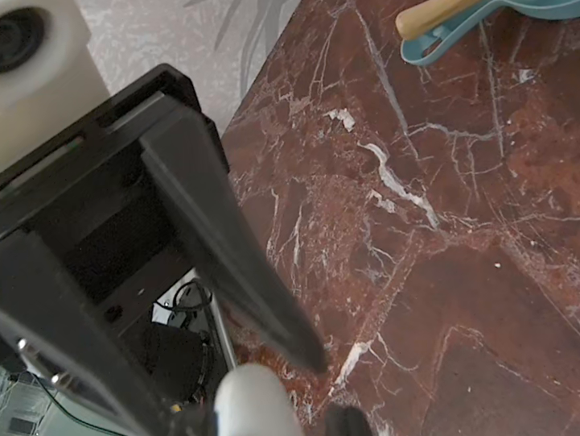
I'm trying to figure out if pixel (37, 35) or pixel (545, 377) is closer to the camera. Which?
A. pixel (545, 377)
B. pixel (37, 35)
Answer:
B
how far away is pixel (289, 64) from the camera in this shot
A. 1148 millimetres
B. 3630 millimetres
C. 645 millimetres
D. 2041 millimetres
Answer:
C
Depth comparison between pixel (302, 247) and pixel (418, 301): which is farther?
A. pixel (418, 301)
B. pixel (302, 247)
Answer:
B
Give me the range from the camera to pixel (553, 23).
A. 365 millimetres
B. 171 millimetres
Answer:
A
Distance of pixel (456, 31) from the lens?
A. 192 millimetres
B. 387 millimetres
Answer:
B
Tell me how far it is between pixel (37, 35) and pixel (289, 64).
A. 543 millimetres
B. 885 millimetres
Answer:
A
